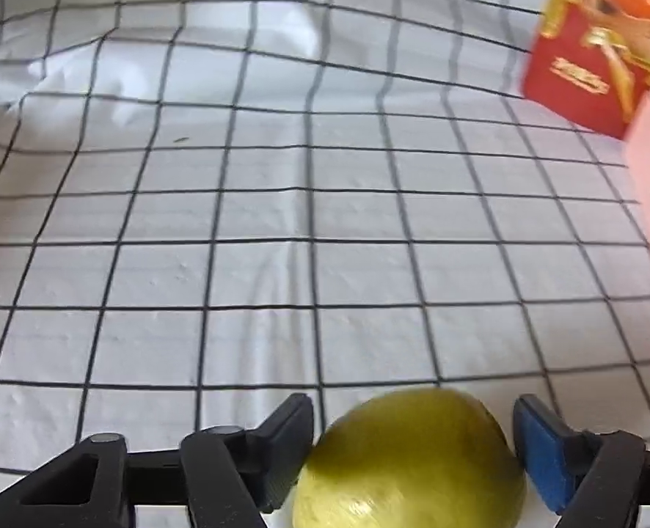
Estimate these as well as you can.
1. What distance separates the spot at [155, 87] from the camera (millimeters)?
309mm
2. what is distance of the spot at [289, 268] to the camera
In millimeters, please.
247mm
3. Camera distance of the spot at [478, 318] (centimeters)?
23.3cm
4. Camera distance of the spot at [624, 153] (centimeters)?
32.7cm
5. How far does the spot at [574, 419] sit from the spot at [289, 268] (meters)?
0.139m
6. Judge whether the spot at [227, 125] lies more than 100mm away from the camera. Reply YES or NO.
YES
